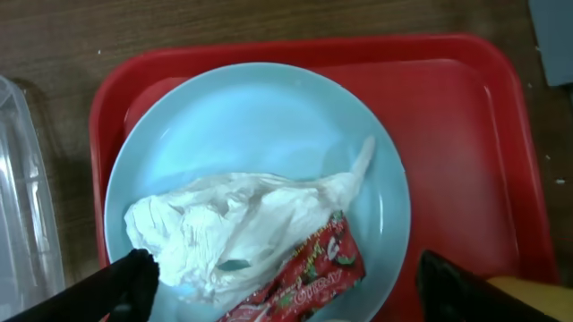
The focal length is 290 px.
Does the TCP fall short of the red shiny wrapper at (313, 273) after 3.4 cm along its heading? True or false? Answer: true
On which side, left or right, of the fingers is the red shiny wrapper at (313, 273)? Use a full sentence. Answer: To reach the red shiny wrapper at (313, 273), the hand has to go right.
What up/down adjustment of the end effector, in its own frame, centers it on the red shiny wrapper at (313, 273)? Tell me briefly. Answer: It's 5.6 cm down.
